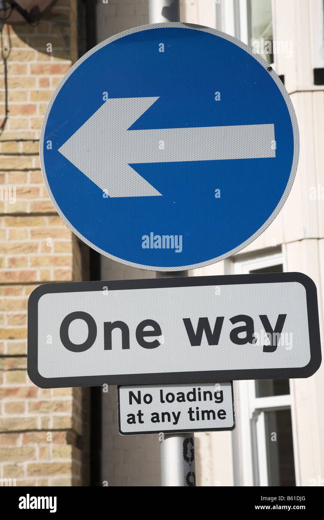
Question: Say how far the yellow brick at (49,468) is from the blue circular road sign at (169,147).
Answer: 2.02 metres

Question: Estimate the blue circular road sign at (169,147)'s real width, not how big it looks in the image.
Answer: 0.60 metres

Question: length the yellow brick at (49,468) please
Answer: 0.19 metres

